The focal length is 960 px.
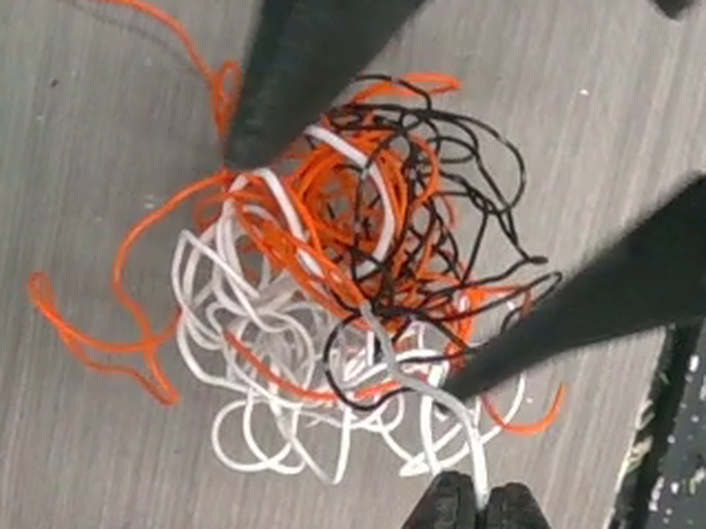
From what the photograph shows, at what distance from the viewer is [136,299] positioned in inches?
13.39

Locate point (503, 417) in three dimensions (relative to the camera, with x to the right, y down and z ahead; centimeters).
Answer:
(5.8, 5.9, 36.0)

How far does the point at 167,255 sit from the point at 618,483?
0.19m

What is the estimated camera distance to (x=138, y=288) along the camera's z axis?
340 mm

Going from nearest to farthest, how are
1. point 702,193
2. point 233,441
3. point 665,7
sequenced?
point 702,193, point 665,7, point 233,441

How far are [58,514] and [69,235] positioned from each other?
3.87 inches

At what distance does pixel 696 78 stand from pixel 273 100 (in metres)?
0.23

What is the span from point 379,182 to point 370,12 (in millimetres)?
142

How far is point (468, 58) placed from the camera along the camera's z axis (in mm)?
342

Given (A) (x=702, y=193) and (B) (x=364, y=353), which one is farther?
(B) (x=364, y=353)

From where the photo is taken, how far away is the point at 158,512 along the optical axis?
35.0 cm

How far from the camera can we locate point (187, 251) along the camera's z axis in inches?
13.38

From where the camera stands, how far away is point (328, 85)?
0.599ft

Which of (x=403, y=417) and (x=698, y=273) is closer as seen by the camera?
(x=698, y=273)

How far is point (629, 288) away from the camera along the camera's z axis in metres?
0.13

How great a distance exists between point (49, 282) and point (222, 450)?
0.08 metres

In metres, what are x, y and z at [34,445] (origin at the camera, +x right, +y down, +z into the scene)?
(-0.109, 0.063, 0.342)

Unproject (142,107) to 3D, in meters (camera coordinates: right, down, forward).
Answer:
(-0.067, -0.050, 0.333)

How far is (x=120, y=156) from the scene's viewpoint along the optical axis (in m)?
0.33

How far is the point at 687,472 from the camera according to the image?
0.37 meters

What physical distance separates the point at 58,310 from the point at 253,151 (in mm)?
177

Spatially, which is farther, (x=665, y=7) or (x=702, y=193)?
(x=665, y=7)

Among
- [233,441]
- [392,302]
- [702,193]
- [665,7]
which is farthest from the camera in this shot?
[233,441]
